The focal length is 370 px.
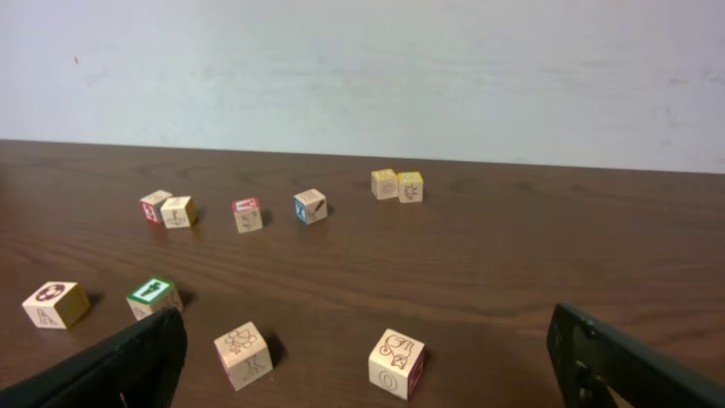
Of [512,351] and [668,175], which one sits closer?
[512,351]

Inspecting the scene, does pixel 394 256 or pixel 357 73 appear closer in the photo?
pixel 394 256

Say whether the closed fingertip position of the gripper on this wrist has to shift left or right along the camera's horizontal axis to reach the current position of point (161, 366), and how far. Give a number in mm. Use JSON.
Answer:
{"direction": "left", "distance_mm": 47}

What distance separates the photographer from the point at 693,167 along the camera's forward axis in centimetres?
51.8

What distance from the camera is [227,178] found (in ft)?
1.903

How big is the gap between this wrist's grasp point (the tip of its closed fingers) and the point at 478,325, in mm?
246

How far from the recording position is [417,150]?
0.600m

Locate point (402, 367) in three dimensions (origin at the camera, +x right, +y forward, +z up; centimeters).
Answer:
(2.9, 24.4, -11.0)

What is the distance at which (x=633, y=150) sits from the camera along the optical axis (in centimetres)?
52.5

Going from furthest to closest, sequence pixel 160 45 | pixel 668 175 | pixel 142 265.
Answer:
pixel 160 45 > pixel 668 175 > pixel 142 265

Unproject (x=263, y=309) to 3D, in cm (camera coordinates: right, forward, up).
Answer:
(-8.8, 33.6, -9.8)

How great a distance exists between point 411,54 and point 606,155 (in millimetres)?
323

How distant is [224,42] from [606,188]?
1.989 feet

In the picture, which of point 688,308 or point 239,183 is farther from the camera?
point 239,183

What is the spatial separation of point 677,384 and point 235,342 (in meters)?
0.263

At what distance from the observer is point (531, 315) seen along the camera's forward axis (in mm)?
315

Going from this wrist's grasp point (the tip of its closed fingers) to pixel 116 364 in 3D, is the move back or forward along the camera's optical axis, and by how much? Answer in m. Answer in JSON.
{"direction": "back", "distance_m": 0.022}

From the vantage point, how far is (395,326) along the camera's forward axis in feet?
1.025

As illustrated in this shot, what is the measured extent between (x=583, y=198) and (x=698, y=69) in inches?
8.43

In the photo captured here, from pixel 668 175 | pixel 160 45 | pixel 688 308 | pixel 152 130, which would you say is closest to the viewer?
pixel 688 308

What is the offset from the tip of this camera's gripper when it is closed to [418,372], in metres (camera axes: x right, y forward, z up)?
(0.043, 0.169, -0.087)

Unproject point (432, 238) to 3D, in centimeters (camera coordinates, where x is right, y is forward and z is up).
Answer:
(8.3, 41.8, -4.1)

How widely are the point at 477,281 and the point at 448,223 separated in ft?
0.332

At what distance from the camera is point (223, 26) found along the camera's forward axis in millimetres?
573

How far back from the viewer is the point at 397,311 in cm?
32.8

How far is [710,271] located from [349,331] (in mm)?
351

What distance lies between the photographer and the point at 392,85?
0.558m
